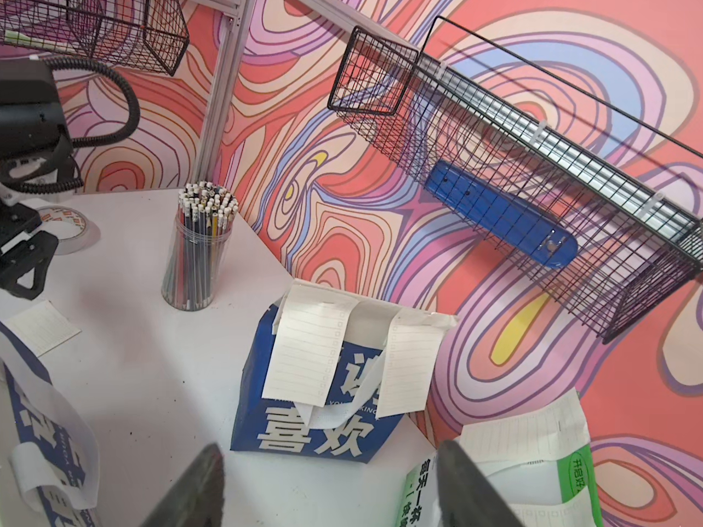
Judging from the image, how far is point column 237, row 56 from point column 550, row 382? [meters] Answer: They're about 0.810 meters apart.
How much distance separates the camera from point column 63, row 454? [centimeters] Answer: It's 29.4 centimeters away.
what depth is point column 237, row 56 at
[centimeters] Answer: Approximately 76.9 centimeters.
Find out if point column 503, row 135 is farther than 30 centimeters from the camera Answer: yes
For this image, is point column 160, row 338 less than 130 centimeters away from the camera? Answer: yes
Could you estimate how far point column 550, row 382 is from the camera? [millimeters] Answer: Depth: 530 millimeters.
